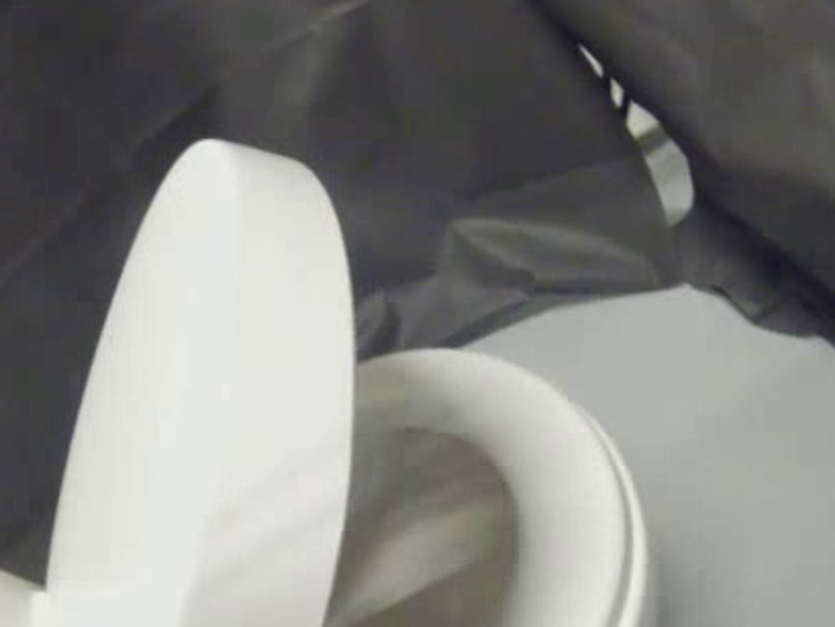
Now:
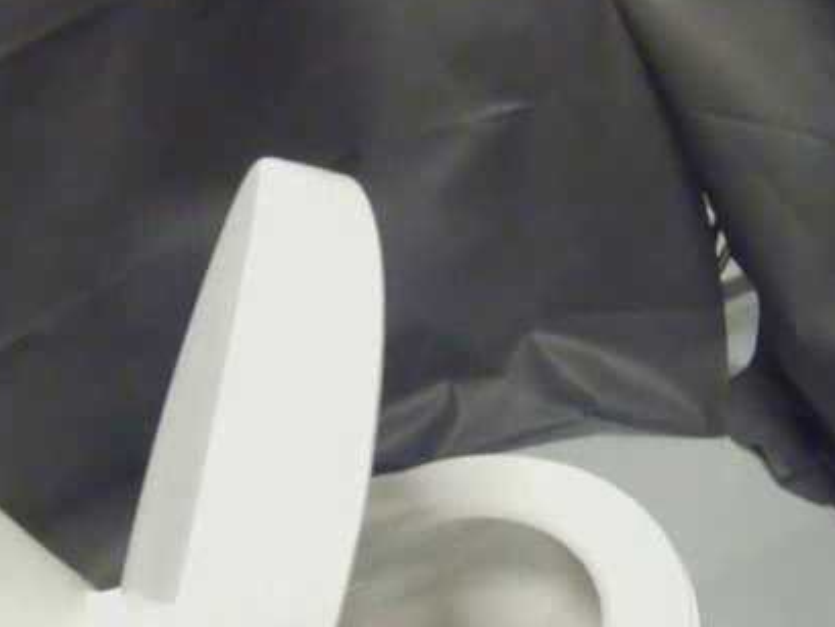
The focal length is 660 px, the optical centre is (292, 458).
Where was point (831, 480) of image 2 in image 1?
[807, 309]
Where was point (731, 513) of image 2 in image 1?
[708, 364]
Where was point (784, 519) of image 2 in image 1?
[768, 360]
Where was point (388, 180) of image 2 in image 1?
[255, 112]
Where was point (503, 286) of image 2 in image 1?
[401, 187]
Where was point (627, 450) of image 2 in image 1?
[583, 319]
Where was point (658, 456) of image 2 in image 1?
[616, 319]
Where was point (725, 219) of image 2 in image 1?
[609, 64]
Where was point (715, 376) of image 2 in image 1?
[656, 226]
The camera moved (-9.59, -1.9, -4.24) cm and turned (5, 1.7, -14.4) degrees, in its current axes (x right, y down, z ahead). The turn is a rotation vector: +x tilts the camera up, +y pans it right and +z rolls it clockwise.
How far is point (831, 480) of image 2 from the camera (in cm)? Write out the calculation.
Same point in image 1: (807, 309)
Lens distortion: too large to triangulate
Estimated depth ≈ 67.7 cm
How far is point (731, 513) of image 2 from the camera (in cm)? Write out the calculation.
Same point in image 1: (708, 364)
Lens distortion: too large to triangulate
Estimated depth ≈ 73.7 cm
